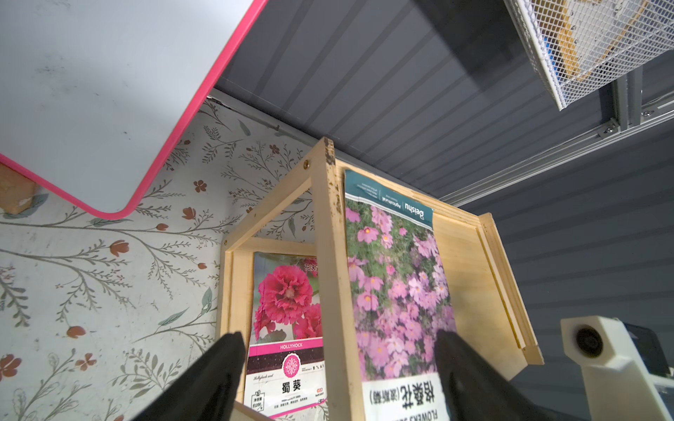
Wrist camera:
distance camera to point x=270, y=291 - 12.1 in
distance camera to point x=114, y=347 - 8.6 in
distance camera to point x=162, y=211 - 11.1 in
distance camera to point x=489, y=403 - 2.5 in
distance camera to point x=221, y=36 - 6.2 in
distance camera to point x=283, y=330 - 11.9 in
